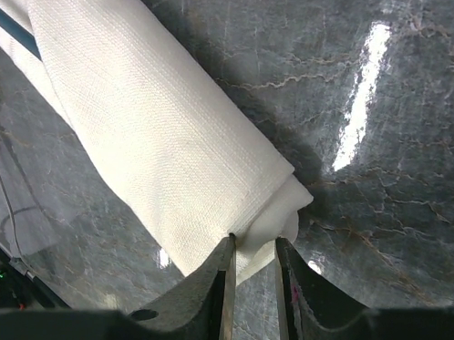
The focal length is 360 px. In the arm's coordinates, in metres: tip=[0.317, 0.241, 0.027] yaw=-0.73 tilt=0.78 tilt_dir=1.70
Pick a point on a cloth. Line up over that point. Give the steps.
Cloth: at (175, 149)
Where the gripper would land: (255, 246)
Gap right in the picture ~ -0.028 m
Gap up in the picture ~ 0.040 m
Picture right, in the arm's axes = (cos(yaw), sin(yaw)) = (cos(-0.73), sin(-0.73)) = (0.745, -0.667)
Picture up, in the arm's axes = (-sin(yaw), cos(yaw)) = (0.667, 0.745)
Move = gap right * picture right + gap up * picture up = -0.028 * (0.745, -0.667) + 0.040 * (0.667, 0.745) = (0.006, 0.048) m
New position = tip + move = (0.317, 0.241) + (0.006, 0.048) = (0.323, 0.289) m
Length of the move = sqrt(0.006**2 + 0.048**2) = 0.048 m
Lined up already (within 0.02 m)? 0.048 >= 0.02, so no
